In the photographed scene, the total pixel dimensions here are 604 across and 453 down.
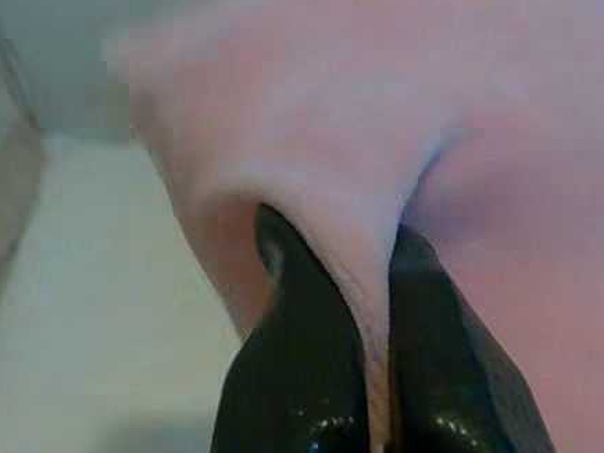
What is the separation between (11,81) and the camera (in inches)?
42.13

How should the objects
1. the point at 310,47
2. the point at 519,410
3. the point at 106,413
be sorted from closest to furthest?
the point at 519,410, the point at 310,47, the point at 106,413

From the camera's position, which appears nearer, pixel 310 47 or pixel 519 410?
pixel 519 410

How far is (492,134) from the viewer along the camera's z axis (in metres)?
0.117

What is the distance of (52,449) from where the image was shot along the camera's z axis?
38.3 cm

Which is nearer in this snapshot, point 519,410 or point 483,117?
point 519,410

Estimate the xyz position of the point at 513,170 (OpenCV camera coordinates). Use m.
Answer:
(0.043, -0.011, 0.114)

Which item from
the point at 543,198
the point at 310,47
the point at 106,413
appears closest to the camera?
the point at 543,198

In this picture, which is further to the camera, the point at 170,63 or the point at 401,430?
the point at 170,63

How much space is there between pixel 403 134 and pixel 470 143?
17 millimetres

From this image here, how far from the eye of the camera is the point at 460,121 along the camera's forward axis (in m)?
0.117

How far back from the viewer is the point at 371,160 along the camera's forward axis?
0.098 m

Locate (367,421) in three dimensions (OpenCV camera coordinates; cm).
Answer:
(0.7, 2.0, 5.9)

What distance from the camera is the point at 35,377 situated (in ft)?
1.500

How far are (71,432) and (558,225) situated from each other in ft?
1.250

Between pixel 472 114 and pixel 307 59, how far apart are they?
44mm

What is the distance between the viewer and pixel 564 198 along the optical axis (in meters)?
0.115

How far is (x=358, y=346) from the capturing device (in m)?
0.063

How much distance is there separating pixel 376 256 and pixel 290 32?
0.098 m

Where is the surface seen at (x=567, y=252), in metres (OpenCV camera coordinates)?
(0.052, 0.005, 0.111)

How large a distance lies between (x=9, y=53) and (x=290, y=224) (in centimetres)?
123.4

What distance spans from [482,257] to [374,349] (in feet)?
0.164

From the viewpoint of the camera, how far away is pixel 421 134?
4.27 inches
